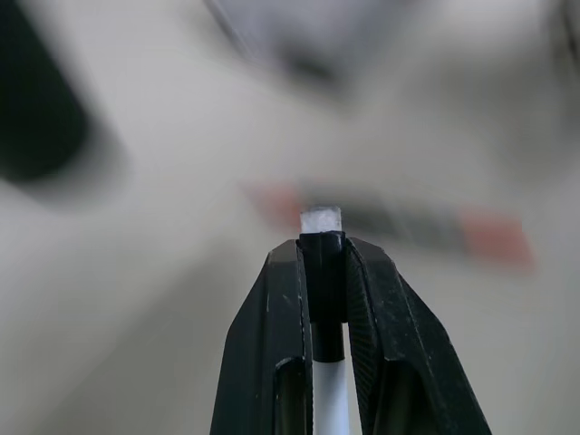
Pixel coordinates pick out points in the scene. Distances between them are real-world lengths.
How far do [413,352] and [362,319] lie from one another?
13mm

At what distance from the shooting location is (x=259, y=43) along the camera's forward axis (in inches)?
10.53

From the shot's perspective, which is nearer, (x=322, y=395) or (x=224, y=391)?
(x=224, y=391)

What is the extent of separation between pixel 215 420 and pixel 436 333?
4.0 cm

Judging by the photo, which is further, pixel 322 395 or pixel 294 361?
pixel 322 395

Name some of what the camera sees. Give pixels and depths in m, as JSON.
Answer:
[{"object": "white marker", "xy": [328, 390], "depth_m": 0.092}]

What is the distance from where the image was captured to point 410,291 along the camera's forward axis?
7.2cm

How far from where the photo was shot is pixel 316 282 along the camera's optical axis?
0.303 ft

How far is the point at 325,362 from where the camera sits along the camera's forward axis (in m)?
0.09

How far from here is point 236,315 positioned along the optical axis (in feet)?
0.23

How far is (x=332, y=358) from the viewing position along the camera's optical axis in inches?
3.62

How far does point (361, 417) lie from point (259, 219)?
13.1 cm

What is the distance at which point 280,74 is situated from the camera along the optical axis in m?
0.25

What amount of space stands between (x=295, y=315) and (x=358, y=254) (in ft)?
0.09

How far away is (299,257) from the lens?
0.285ft

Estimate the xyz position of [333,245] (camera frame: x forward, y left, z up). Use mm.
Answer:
(94, -12, -7)

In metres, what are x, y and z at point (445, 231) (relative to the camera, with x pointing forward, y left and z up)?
(0.189, -0.082, -0.006)
